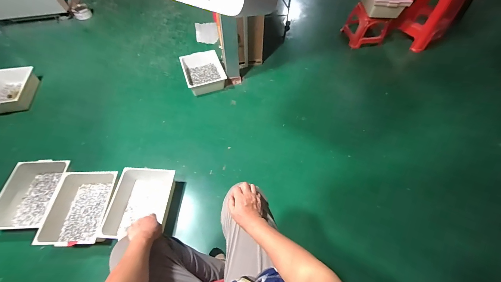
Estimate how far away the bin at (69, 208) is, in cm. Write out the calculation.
Endpoints: (32, 244), (117, 171)
True size ≈ 57.3 cm
Size in pixels = √((117 - 32)² + (244 - 171)²) = 112 px
Focal length ≈ 220 px
Distance from the camera = focal length × true size / size in pixels = 220 × 57.3 / 112 = 112.6 cm
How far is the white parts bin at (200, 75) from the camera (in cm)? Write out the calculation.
Endpoints: (198, 52), (209, 93)
True size ≈ 33.1 cm
Size in pixels = √((209 - 198)² + (93 - 52)²) = 42 px
Distance from the camera = focal length × true size / size in pixels = 220 × 33.1 / 42 = 173.4 cm
